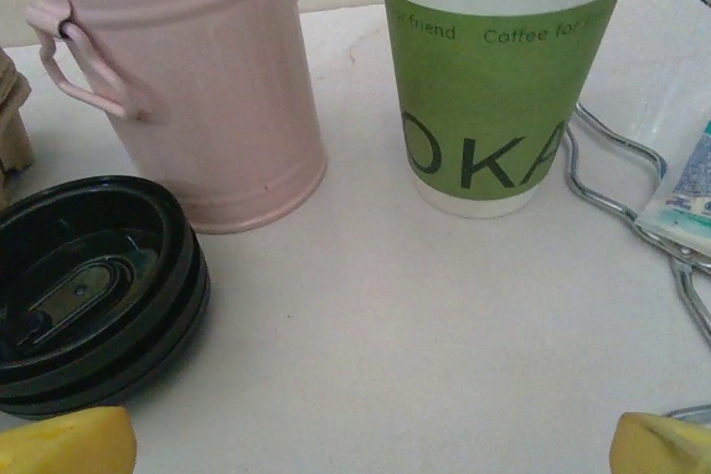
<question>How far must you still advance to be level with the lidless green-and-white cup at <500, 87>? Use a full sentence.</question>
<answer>Looking down the gripper's axis, the fingertips are behind the lidless green-and-white cup at <500, 87> by 102 mm.</answer>
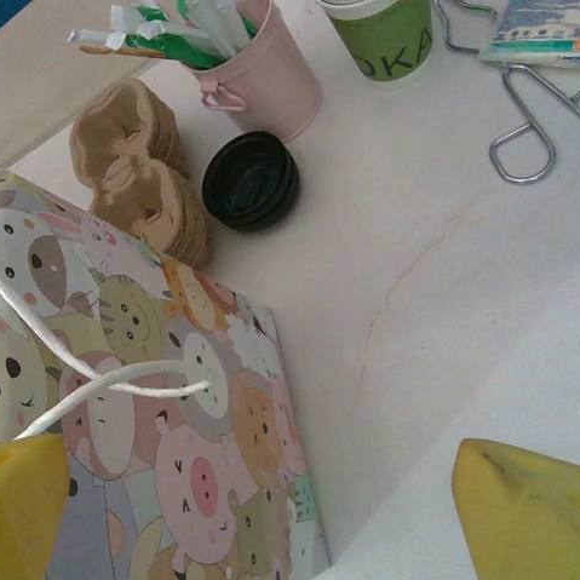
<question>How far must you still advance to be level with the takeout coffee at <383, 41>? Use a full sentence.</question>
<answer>Looking down the gripper's axis, the fingertips are behind the takeout coffee at <383, 41> by 355 mm.</answer>
